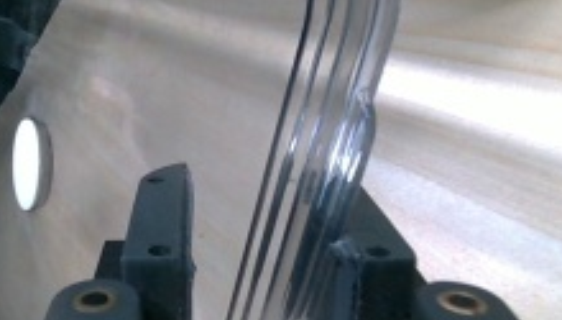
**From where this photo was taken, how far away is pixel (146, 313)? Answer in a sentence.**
The z-distance from the camera to pixel (146, 313) is 7cm.

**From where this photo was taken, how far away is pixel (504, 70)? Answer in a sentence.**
The z-distance from the camera to pixel (504, 70) is 14cm.

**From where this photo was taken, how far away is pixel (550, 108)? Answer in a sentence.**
The z-distance from the camera to pixel (550, 108) is 13cm.

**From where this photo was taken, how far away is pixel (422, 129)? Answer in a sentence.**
The z-distance from the camera to pixel (422, 129) is 15cm.

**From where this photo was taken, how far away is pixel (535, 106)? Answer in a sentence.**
The z-distance from the camera to pixel (535, 106) is 13cm.

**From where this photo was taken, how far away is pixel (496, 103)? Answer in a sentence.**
The z-distance from the camera to pixel (496, 103) is 14cm.

